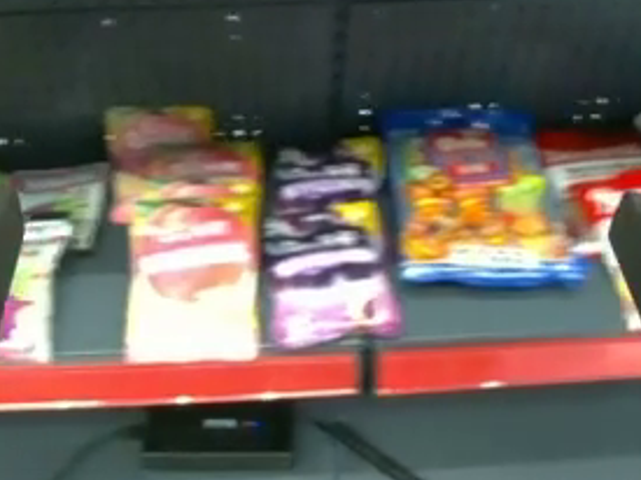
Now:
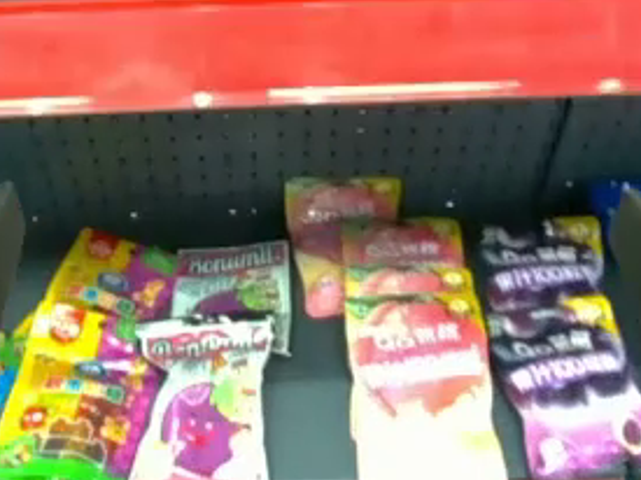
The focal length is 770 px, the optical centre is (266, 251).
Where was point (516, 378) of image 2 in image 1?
[279, 268]
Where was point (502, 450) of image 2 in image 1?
[256, 326]
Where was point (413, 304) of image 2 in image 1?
[194, 206]
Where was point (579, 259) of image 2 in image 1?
[360, 174]
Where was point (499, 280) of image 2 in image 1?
[285, 192]
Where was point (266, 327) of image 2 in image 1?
[64, 226]
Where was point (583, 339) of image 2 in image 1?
[347, 237]
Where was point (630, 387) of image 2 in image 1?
[377, 274]
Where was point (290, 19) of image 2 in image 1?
out of view
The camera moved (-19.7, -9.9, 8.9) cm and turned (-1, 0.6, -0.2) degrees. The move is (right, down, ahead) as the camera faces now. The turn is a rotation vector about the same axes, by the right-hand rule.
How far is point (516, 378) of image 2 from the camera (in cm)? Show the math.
Same point in image 1: (279, 268)
Lens distortion: small
Without the rotation = (279, 268) rotated by (1, -0.6, 0.2) degrees = (271, 255)
Disparity in x = 271 − 516 = -245 px
Pixels from centre = 271 − 266 = 5 px
Depth = (focal length × move right − pixels from centre × move ahead) / disparity = (770 × (-19.7) − 5 × 8.9) / (-245) = (-15169 − 44.5) / (-245) = -15213.5 / (-245) = 62.1 cm
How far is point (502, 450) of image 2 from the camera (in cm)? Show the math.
Same point in image 1: (256, 326)
Lens distortion: small
Without the rotation = (256, 326) rotated by (1, -0.6, 0.2) degrees = (248, 312)
Disparity in x = 248 − 502 = -254 px
Pixels from centre = 248 − 266 = -18 px
Depth = (focal length × move right − pixels from centre × move ahead) / disparity = (770 × (-19.7) − (-18) × 8.9) / (-254) = (-15169 − (-160.2)) / (-254) = -15008.8 / (-254) = 59.1 cm
